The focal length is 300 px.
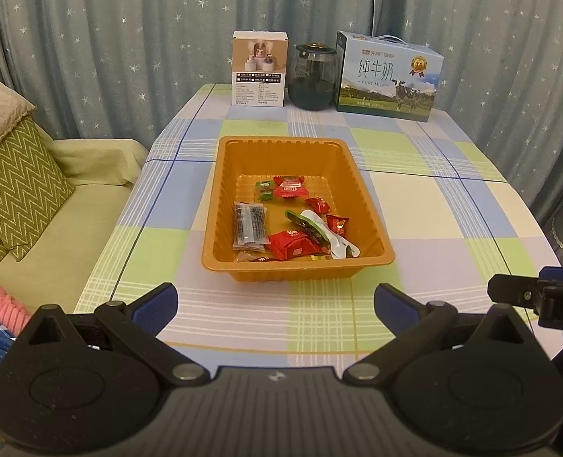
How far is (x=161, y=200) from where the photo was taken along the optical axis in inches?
18.27

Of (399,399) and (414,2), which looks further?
(414,2)

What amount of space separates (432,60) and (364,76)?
0.202 m

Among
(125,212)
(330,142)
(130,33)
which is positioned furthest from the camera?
(130,33)

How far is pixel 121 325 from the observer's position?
0.078 meters

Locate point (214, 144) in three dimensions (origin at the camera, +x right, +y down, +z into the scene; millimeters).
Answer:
(-137, -170, 586)

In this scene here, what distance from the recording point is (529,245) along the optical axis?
0.436 metres

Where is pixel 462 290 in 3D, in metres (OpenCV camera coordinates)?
(0.262, 0.092, 0.373)

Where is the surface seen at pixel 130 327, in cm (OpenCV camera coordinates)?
(-4.4, 3.0, 7.7)

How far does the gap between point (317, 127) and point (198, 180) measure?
317mm

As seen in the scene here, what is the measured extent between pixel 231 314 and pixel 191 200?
0.214 m

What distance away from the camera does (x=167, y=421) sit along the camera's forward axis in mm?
45

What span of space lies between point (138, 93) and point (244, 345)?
0.961 metres

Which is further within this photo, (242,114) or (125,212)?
(242,114)

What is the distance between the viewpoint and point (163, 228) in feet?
1.387

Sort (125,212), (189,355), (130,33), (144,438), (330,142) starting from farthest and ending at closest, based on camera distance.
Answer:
(130,33), (330,142), (125,212), (189,355), (144,438)

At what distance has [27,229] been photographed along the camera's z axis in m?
0.737

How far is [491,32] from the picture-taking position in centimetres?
66.7

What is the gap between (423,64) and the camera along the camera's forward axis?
2.075ft

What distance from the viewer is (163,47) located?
799 millimetres

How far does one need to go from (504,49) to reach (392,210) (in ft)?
2.942

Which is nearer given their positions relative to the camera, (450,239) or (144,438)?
(144,438)

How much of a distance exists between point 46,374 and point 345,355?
1.017 ft
